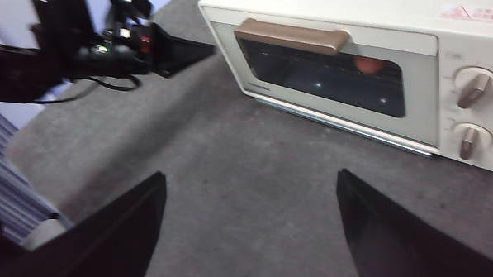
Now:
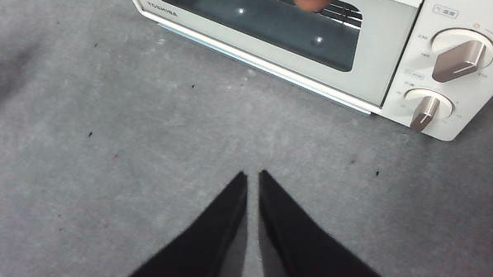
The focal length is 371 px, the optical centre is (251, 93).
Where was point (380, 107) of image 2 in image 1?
[437, 146]
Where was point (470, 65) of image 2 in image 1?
[479, 91]
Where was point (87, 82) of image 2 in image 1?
[203, 144]
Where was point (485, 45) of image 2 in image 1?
[490, 77]
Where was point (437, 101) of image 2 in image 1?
[476, 131]
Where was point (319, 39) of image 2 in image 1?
[383, 100]
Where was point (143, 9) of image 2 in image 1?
[245, 89]
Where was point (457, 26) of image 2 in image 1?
[466, 65]
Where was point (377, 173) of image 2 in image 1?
[443, 206]
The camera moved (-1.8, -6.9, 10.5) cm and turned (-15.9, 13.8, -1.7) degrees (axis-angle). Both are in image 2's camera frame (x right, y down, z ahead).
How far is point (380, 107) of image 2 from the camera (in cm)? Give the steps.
In image 1: (437, 146)
Lens distortion: small
Corrected for the turn = (437, 146) rotated by (15.9, -13.8, 1.7) degrees = (335, 46)
Disparity in y = 46 - 107 = -61 px
Pixels from centre = 46 - 93 = -47 px
Depth = (focal length · move down - pixels from centre · move ahead) / disparity = (371 · (-6.9) - (-47) · 10.5) / (-61) = (-2559.9 - (-493.5)) / (-61) = -2066.4 / (-61) = 33.9 cm
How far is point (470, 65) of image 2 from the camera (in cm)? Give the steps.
In image 1: (479, 91)
Lens distortion: small
Corrected for the turn = (479, 91) rotated by (15.9, -13.8, 1.7) degrees = (377, -4)
Disparity in x = 377 - 470 = -93 px
Pixels from centre = 377 - 251 = 126 px
Depth = (focal length · move right - pixels from centre · move ahead) / disparity = (371 · (-1.8) - 126 · 10.5) / (-93) = (-667.8 - 1323) / (-93) = -1990.8 / (-93) = 21.4 cm
